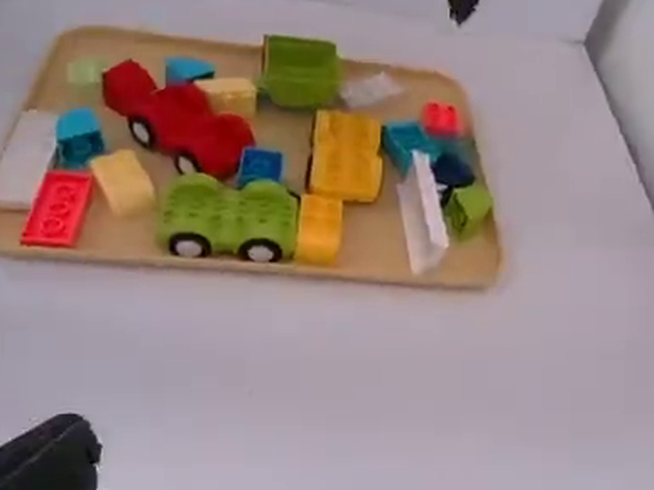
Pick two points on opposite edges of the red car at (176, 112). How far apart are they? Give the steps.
True size ≈ 6.3 cm
Edges: (151, 150), (195, 85)
Size in pixels = √((195 − 151)² + (150 − 85)²) = 78 px
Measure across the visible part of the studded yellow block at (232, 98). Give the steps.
True size ≈ 3.9 cm
Edges: (208, 98), (256, 98)
Size in pixels = 256 − 208 = 48 px
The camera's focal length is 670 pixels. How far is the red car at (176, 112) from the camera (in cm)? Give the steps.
Depth = focal length × true size / size in pixels = 670 × 6.3 / 78 = 54.1 cm
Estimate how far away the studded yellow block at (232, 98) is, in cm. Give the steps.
Depth = focal length × true size / size in pixels = 670 × 3.9 / 48 = 54.4 cm
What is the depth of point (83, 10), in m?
0.64
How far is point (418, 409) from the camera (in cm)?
42.9
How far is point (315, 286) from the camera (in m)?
0.48
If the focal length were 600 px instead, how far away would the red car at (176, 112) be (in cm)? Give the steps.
Depth = focal length × true size / size in pixels = 600 × 6.3 / 78 = 48.5 cm
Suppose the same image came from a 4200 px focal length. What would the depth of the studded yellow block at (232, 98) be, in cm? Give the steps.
Depth = focal length × true size / size in pixels = 4200 × 3.9 / 48 = 341.2 cm
